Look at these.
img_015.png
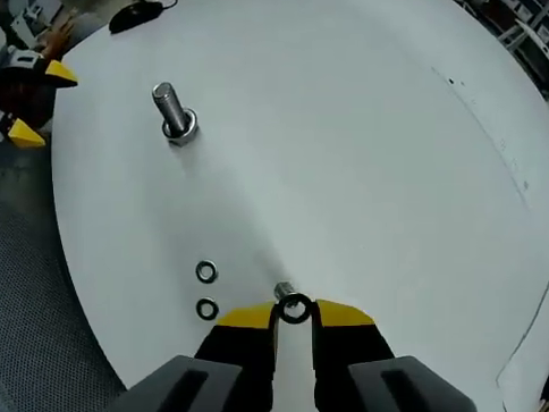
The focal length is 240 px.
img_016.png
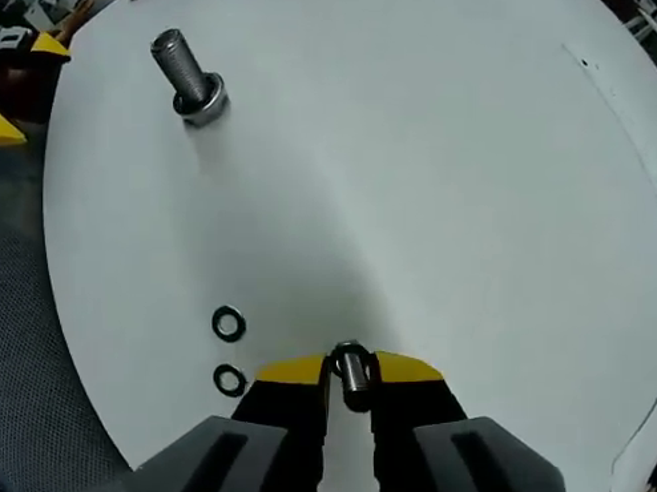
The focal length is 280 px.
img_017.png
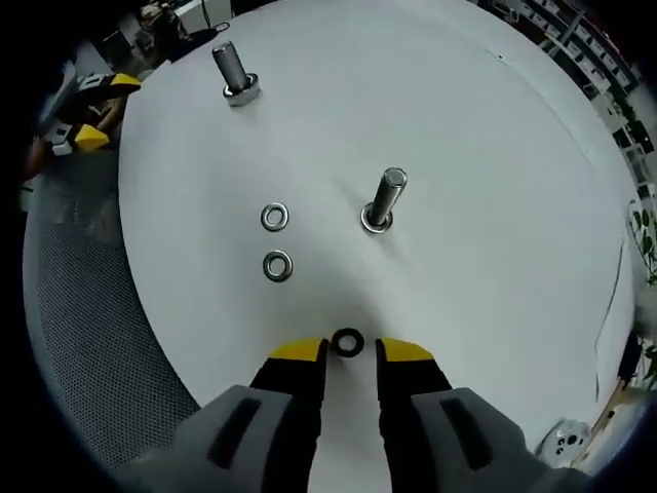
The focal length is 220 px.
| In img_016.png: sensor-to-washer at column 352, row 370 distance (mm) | 110 |
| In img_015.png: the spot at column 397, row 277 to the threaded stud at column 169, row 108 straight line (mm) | 251 |
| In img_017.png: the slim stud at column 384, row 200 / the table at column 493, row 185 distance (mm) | 116 |
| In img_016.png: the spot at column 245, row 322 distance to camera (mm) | 138 |
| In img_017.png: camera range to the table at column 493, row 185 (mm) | 138 |
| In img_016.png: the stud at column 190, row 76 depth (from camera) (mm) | 123 |
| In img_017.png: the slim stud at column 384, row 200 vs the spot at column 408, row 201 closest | slim stud at column 384, row 200 |
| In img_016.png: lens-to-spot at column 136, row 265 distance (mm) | 144 |
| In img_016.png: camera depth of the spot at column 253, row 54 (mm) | 168 |
